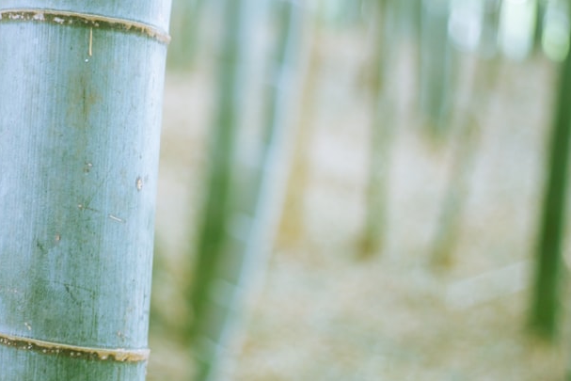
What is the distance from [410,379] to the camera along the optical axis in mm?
4538

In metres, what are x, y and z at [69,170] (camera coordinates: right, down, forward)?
(-0.22, -0.02, 0.66)

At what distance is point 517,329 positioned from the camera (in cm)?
531

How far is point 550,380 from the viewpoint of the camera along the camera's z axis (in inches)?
179

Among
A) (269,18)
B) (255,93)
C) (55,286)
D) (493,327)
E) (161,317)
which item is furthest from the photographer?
(269,18)

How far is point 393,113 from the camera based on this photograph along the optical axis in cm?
721

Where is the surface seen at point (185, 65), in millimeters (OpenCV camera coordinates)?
(-1615, -2024, 10534)

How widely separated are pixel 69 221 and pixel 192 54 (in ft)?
34.4

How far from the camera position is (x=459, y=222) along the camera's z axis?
7.19 m

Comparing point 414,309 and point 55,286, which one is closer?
point 55,286

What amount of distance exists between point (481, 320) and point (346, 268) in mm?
1436

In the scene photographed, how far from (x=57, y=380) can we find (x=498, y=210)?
810 cm

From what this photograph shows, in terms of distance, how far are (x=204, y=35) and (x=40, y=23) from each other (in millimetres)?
12719

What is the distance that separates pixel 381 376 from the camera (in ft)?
14.9

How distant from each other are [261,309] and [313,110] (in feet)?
8.28

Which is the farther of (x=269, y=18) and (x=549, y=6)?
(x=549, y=6)

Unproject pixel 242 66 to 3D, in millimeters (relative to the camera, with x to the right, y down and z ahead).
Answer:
(-325, -929, 4886)

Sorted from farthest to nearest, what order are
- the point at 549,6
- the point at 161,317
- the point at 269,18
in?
the point at 549,6, the point at 269,18, the point at 161,317

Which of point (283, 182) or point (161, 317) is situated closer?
point (161, 317)

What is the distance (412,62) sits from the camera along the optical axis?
1320cm

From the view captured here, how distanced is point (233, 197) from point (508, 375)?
2.30 meters

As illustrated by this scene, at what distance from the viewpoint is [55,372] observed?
666mm

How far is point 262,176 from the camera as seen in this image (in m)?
2.95
